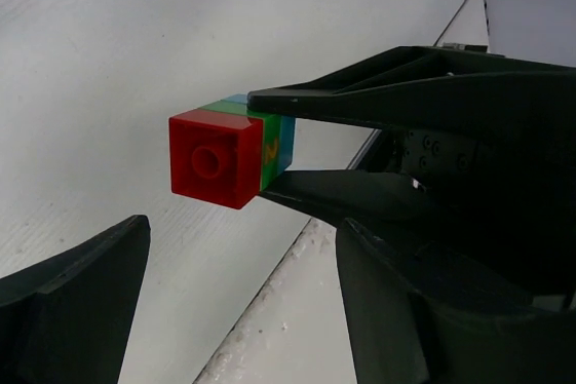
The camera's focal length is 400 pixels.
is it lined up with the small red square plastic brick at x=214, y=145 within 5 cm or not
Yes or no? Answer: Yes.
